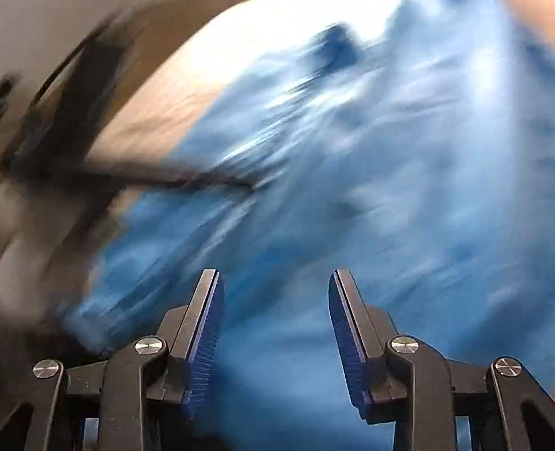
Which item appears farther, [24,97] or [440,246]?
[24,97]

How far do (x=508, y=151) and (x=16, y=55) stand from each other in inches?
99.13

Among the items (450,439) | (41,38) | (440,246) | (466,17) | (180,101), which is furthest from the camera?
(41,38)

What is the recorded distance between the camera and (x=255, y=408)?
0.197m

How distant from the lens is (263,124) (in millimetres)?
348

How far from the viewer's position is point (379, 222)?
236mm

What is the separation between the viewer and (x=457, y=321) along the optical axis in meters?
0.179

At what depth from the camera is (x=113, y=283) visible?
1.005 ft

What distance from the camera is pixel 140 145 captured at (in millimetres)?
452

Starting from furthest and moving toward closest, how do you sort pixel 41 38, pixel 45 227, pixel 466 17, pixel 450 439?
1. pixel 41 38
2. pixel 466 17
3. pixel 45 227
4. pixel 450 439

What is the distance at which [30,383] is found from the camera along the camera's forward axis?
5.8 centimetres

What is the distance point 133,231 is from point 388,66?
307 mm

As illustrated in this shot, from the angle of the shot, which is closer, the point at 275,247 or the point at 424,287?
the point at 424,287

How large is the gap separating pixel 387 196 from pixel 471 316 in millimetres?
105

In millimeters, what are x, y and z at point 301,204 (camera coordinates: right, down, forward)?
(18, -16, 269)

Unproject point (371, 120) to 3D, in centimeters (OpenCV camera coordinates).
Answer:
(8.2, -8.9, 28.8)

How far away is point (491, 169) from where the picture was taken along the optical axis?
215mm

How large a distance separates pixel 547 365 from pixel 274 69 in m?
0.407

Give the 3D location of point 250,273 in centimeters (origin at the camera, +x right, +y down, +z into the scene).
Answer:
(-2.0, 3.5, 25.4)

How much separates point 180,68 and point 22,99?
199.9cm

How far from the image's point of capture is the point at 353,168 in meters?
0.268

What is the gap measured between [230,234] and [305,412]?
150 mm
